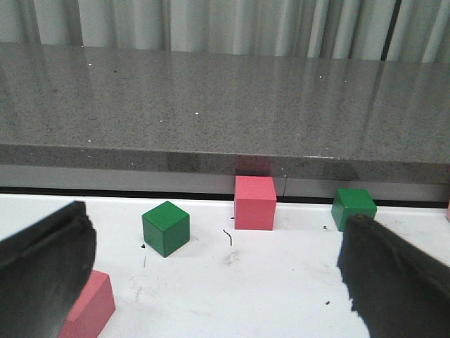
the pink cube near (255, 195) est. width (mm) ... 60
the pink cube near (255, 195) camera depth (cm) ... 51
